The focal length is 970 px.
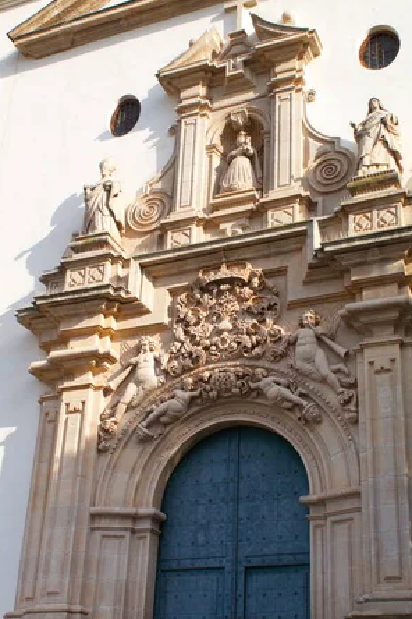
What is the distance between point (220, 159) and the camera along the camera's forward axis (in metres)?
13.9

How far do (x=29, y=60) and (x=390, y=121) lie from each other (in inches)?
283

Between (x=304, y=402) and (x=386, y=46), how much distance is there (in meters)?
5.40

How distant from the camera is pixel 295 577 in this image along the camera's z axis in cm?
1104

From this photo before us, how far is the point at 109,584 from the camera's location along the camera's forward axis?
37.6ft

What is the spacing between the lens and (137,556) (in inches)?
457

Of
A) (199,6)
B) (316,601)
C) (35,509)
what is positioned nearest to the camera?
(316,601)

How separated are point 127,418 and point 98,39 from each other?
277 inches

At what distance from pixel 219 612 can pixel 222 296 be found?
3.92 m

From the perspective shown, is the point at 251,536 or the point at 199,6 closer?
the point at 251,536

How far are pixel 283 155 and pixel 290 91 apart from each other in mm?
1105

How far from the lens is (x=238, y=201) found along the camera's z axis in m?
13.1

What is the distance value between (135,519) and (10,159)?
6.72 m

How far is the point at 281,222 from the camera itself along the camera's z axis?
41.4ft

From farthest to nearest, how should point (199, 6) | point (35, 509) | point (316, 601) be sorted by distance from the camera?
point (199, 6) > point (35, 509) > point (316, 601)

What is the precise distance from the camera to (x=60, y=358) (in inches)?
502

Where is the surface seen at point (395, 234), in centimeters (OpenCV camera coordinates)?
(218, -85, 1114)

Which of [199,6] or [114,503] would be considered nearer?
[114,503]

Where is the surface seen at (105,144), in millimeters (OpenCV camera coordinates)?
(-1551, -2534, 15032)

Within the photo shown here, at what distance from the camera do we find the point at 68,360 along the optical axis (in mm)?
12704

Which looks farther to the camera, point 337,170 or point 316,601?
point 337,170

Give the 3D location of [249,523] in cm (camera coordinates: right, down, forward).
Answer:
(53, 257, 1157)

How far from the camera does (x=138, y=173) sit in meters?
14.5
